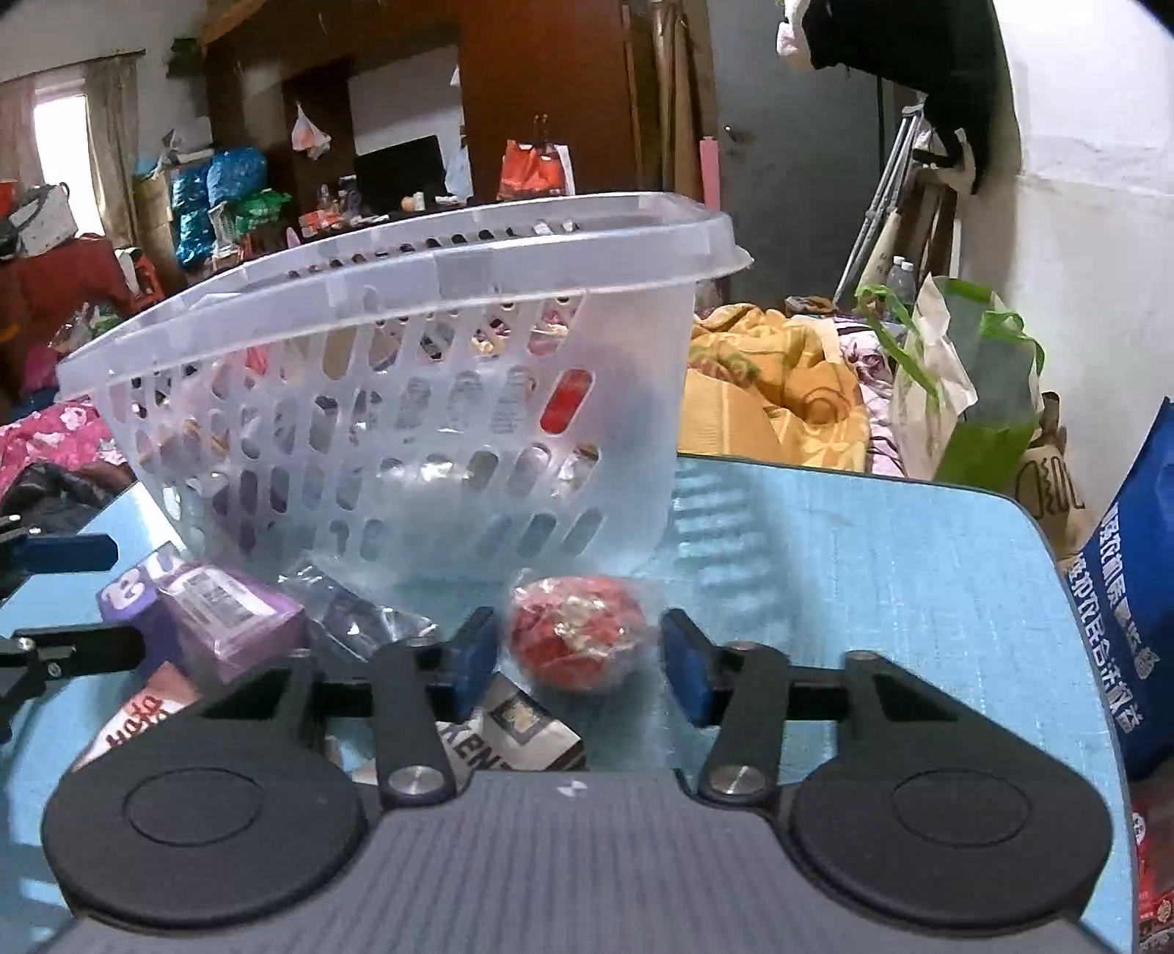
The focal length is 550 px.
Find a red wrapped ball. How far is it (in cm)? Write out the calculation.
Location: (577, 643)
Opposite edges: (508, 634), (648, 634)
Size in pixels = 648 - 508 = 140 px
Actual size: about 3.4 cm
Depth = focal length * actual size / size in pixels = 550 * 3.4 / 140 = 13.4 cm
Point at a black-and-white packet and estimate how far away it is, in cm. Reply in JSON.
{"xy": [514, 734], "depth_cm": 13.9}
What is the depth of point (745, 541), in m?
0.224
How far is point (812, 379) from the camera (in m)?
0.881
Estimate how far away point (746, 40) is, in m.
1.750
